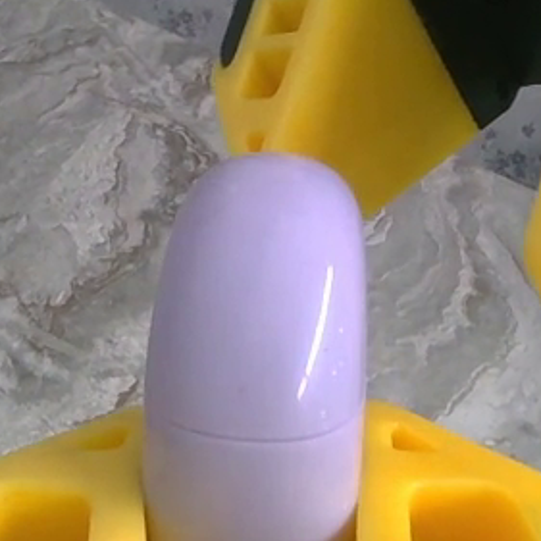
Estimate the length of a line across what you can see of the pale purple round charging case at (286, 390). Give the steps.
Actual size ≈ 1.9 cm
Edges: (145, 387), (364, 392)
Size in pixels = √((364 − 145)² + (392 − 387)²) = 219 px
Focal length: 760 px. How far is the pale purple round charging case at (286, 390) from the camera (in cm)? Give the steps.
Depth = focal length × actual size ÷ size in pixels = 760 × 1.9 ÷ 219 = 6.6 cm
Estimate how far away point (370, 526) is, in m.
0.064
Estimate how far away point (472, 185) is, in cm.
61.4
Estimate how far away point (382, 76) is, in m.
0.139
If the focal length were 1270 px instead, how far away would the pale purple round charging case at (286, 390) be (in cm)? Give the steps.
Depth = focal length × actual size ÷ size in pixels = 1270 × 1.9 ÷ 219 = 11.0 cm
